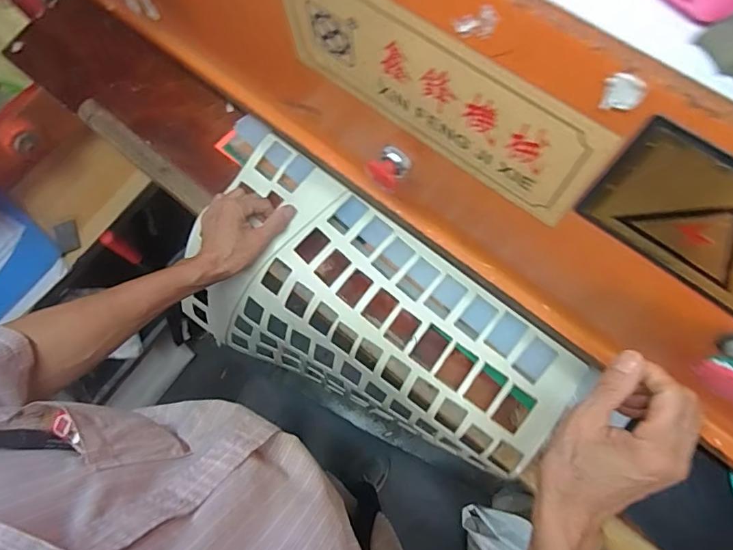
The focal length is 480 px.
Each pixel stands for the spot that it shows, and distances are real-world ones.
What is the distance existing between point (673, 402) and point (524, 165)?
0.189 metres

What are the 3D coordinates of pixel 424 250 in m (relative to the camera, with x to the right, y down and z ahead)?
(0.069, -0.028, 0.587)

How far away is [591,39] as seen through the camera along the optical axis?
0.241 meters

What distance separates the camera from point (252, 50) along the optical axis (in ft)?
2.025

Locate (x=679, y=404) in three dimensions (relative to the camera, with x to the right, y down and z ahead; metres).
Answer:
(0.208, 0.088, 0.327)

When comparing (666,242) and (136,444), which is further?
(136,444)

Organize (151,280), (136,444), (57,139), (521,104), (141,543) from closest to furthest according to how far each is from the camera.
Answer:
(141,543) → (521,104) → (136,444) → (151,280) → (57,139)

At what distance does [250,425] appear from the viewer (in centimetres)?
41.4

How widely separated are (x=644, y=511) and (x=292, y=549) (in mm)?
503

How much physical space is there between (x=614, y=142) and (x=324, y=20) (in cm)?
23.0

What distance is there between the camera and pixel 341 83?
43.2cm

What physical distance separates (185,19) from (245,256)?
0.302 m

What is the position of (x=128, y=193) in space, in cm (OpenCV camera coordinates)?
(-46.3, -15.7, 92.3)

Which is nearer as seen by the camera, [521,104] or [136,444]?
[521,104]

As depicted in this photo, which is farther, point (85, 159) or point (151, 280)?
point (85, 159)

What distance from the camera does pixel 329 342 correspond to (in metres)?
0.611

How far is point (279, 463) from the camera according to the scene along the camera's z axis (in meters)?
0.400

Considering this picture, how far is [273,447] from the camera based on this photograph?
0.411 m

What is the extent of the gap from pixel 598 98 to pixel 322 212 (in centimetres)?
40.1

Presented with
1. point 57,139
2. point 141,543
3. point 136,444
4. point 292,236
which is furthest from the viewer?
point 57,139

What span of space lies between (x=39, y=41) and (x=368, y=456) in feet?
4.118

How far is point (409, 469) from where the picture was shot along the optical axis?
1454 millimetres

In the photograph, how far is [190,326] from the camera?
1440 millimetres
